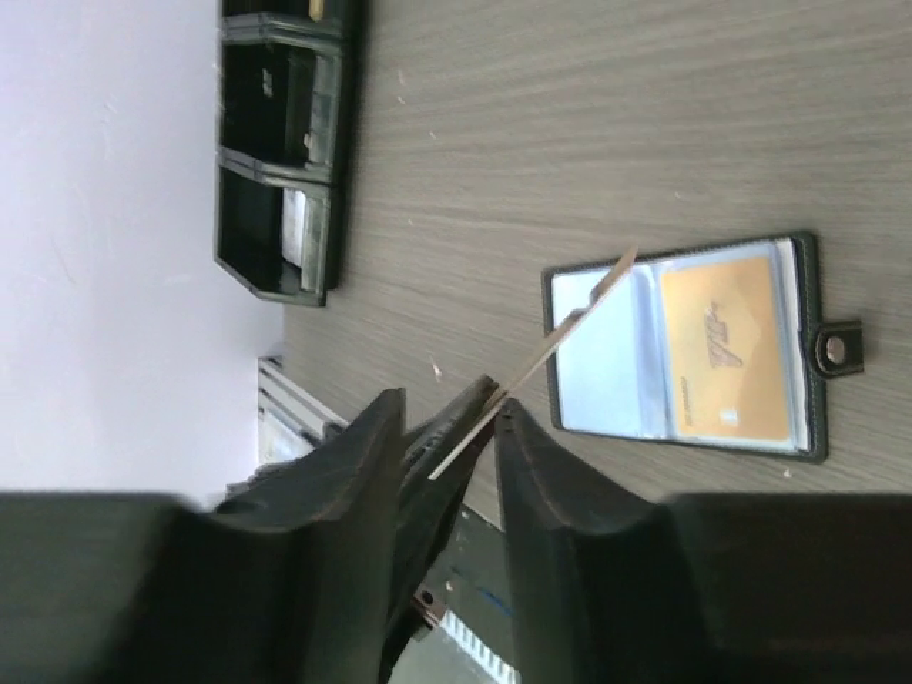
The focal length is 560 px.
Input: Suppose the lens faces north horizontally: is the yellowish-orange card marked VIP more to the west or east of the image centre?
(A) west
(B) east
Output: B
Input: If the two vertical halves of the frame changed places, would the yellowish-orange card marked VIP be found to the left of the centre line?
(A) no
(B) yes
Output: B
Input: Is the right half of the image free of the card holder @ (710, 349)?
(A) yes
(B) no
Output: B
